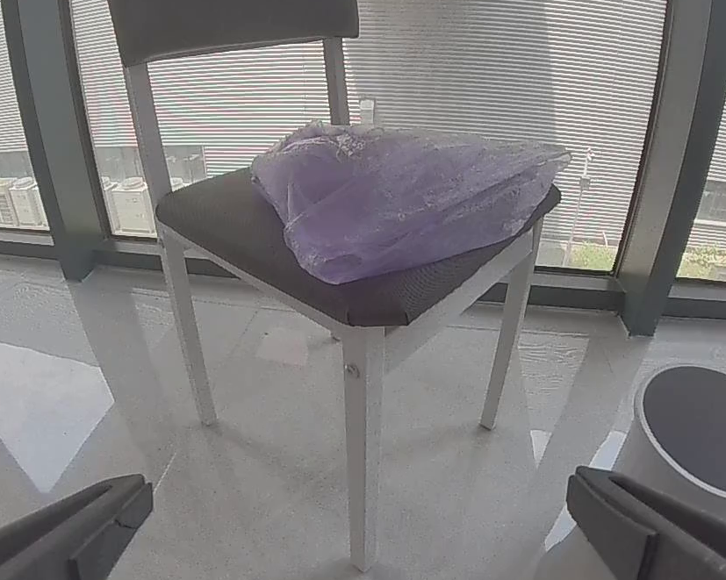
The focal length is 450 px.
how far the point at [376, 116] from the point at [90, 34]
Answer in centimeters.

76.0

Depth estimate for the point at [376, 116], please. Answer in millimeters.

971

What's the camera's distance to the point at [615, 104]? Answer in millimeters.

864

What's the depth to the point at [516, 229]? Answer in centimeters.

42.7

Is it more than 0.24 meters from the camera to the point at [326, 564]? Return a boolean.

True

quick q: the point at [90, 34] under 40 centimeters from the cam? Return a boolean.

False

